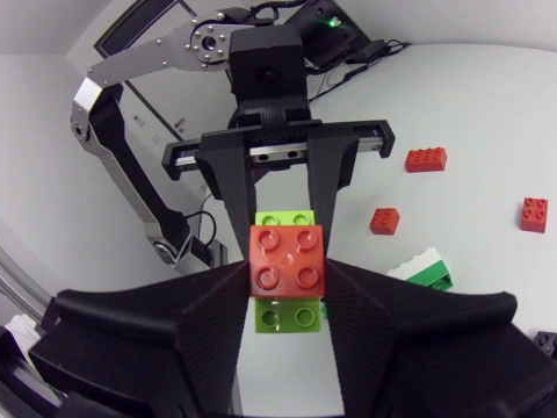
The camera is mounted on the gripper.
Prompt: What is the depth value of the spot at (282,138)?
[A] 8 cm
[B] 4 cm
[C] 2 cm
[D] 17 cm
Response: D

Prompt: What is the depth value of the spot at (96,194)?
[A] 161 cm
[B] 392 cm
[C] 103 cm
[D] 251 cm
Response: A

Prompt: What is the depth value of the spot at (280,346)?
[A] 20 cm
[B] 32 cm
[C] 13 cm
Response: B

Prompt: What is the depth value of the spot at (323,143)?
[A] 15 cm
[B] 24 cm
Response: A

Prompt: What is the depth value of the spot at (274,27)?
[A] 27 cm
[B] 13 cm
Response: B

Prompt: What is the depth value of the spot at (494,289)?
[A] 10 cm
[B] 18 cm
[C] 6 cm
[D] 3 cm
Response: B

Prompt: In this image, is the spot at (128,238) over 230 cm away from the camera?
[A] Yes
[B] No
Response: B

